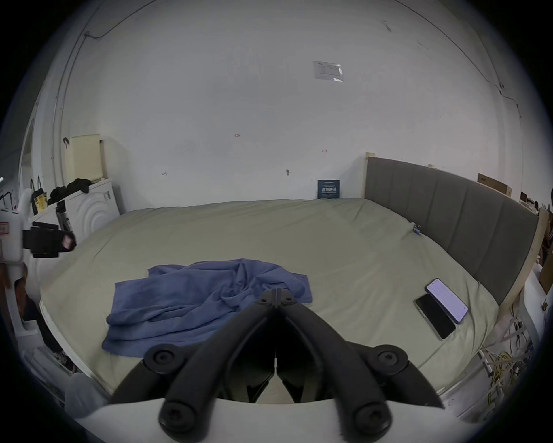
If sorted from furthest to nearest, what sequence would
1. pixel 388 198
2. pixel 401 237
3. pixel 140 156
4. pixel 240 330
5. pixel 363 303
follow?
pixel 140 156 → pixel 388 198 → pixel 401 237 → pixel 363 303 → pixel 240 330

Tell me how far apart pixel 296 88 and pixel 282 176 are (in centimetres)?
65.7

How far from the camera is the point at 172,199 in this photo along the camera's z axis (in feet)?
3.87

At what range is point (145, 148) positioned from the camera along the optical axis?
986mm

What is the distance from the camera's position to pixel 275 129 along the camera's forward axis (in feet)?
3.33

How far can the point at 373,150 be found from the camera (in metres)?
1.07

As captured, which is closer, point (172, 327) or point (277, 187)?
point (172, 327)

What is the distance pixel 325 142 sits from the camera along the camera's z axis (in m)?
1.05

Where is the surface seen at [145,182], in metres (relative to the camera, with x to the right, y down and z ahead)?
(-1.141, -0.341, 1.105)

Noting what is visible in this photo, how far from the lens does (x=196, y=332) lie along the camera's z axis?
273mm

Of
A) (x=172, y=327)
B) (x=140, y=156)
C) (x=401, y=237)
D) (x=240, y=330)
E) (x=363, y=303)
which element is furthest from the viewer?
(x=140, y=156)

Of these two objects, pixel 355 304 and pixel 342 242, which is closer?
pixel 355 304

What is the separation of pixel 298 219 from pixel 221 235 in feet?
1.19

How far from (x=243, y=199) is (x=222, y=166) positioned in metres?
0.29

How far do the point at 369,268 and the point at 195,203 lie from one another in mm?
1239

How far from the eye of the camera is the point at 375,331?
0.845 feet

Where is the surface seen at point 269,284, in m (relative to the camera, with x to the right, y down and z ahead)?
(-0.017, 0.151, 0.376)

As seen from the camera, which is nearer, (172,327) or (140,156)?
(172,327)

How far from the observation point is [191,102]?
88.8 cm

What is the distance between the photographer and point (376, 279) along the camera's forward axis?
0.39m

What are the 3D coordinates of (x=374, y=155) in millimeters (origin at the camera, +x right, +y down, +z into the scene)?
(737, -497, 1024)

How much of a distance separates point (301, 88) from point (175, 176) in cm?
114.6

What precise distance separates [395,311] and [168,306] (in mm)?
566
